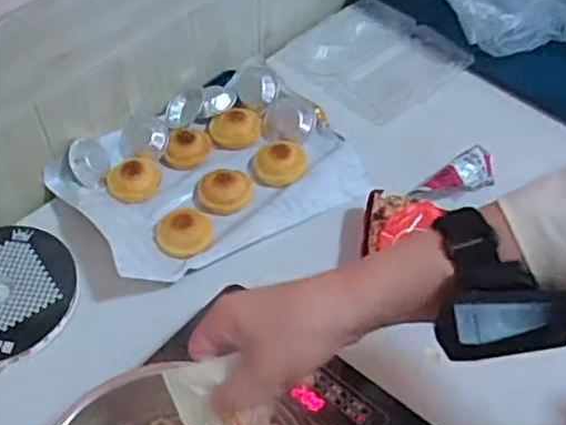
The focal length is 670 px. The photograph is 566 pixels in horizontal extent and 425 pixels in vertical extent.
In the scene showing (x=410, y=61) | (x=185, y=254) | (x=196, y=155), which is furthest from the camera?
(x=410, y=61)

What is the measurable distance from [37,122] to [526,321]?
59.0cm

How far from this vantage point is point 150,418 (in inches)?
21.54

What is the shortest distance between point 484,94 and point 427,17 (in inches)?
5.70

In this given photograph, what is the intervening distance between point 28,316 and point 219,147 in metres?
0.321

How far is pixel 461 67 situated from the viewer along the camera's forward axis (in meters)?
0.955

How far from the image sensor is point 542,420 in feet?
2.198

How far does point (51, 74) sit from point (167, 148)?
174 mm

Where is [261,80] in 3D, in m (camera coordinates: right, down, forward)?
(-0.032, -0.171, 0.882)

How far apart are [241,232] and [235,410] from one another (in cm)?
35.1

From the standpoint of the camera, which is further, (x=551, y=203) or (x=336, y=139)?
(x=336, y=139)

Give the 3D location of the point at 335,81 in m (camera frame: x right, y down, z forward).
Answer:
(0.066, -0.177, 0.938)

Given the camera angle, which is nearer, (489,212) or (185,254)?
(489,212)

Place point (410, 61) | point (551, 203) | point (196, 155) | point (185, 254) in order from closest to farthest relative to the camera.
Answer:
point (551, 203) → point (185, 254) → point (196, 155) → point (410, 61)

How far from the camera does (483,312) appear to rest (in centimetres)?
36.7

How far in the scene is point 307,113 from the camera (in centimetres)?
87.9

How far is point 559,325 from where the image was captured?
373 millimetres

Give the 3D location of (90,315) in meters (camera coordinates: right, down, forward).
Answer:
(-0.211, 0.113, 0.705)

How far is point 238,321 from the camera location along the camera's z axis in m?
0.406

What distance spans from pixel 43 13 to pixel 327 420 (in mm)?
496

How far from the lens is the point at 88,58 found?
76.3 cm

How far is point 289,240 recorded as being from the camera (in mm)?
780
